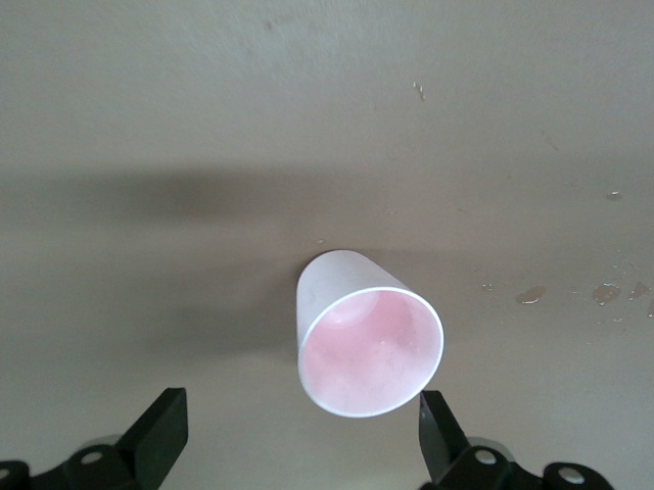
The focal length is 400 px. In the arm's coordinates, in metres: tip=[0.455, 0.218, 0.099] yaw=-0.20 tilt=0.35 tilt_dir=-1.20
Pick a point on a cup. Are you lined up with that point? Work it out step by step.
Cup: pixel (371, 339)
Where the gripper would land: (297, 361)
Error right in the picture ≈ 0.052 m
Error up in the picture ≈ -0.030 m, ignoring height (the point only appears above the landing spot because of the viewpoint)
Picture right, in the arm's axes = (cos(yaw), sin(yaw)) = (cos(-0.20), sin(-0.20)) = (0.980, -0.199)
Picture up, in the arm's axes = (-sin(yaw), cos(yaw)) = (0.199, 0.980)
Move = error right × picture right + error up × picture up = 0.052 × (0.980, -0.199) + (-0.030) × (0.199, 0.980) = (0.045, -0.040) m
New position = tip + move = (0.455, 0.218) + (0.045, -0.040) = (0.500, 0.178) m
Length of the move = √(0.045² + (-0.040)²) = 0.060 m
Lined up (within 0.02 m)? 0.060 ≥ 0.02, so no
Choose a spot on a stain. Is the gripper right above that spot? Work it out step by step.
Stain: pixel (529, 296)
Where the gripper would land: (297, 361)
Error right in the picture ≈ 0.192 m
Error up in the picture ≈ -0.036 m, ignoring height (the point only appears above the landing spot because of the viewpoint)
Picture right, in the arm's axes = (cos(yaw), sin(yaw)) = (cos(-0.20), sin(-0.20)) = (0.980, -0.199)
Picture up, in the arm's axes = (-sin(yaw), cos(yaw)) = (0.199, 0.980)
Move = error right × picture right + error up × picture up = 0.192 × (0.980, -0.199) + (-0.036) × (0.199, 0.980) = (0.181, -0.073) m
New position = tip + move = (0.455, 0.218) + (0.181, -0.073) = (0.636, 0.145) m
Length of the move = √(0.181² + (-0.073)²) = 0.195 m
Lined up (within 0.02 m)? 0.195 ≥ 0.02, so no
